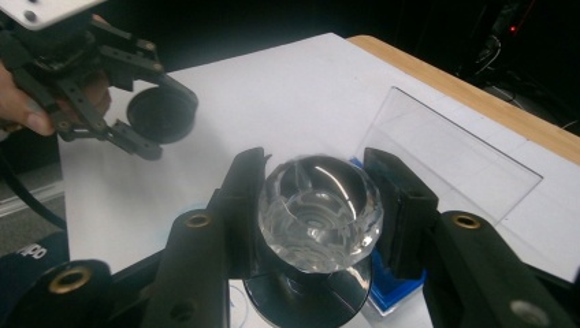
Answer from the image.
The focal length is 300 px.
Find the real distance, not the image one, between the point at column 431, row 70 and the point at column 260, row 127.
35.6 cm

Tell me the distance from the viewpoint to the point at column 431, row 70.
53.7 cm

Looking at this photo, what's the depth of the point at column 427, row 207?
7.5 cm

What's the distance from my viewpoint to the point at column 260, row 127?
37.9 cm

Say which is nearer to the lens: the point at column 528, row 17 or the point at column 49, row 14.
the point at column 49, row 14

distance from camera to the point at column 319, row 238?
7.9 cm

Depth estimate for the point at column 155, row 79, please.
27.1 cm

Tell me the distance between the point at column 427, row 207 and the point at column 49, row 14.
23.3 cm

